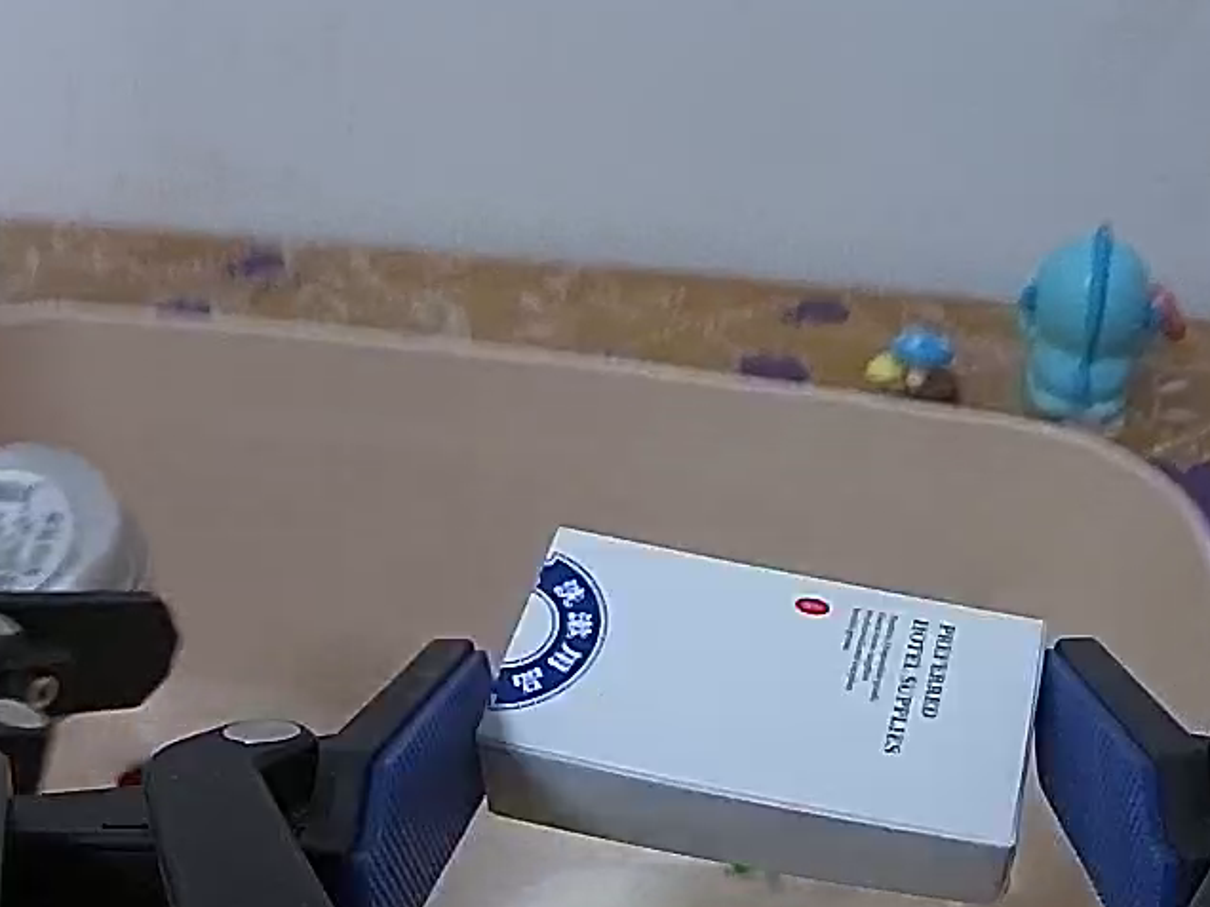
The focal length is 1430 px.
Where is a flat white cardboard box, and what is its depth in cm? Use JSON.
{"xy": [773, 706], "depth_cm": 13.1}
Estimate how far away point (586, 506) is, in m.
0.311
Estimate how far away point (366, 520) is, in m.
0.322
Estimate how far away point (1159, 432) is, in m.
0.508
